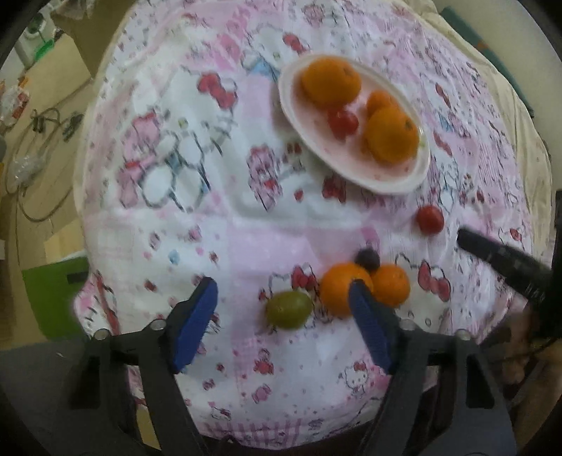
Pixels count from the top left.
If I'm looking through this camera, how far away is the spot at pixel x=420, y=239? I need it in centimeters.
About 21cm.
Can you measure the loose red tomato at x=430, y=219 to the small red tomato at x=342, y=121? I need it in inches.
About 6in, straight-line.
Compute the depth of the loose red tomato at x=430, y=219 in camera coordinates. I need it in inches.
Estimated at 8in.
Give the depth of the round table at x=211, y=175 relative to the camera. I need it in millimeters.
Estimated at 155mm.
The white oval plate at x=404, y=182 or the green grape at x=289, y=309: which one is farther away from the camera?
That would be the white oval plate.
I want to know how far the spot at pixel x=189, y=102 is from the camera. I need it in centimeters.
Around 15cm.
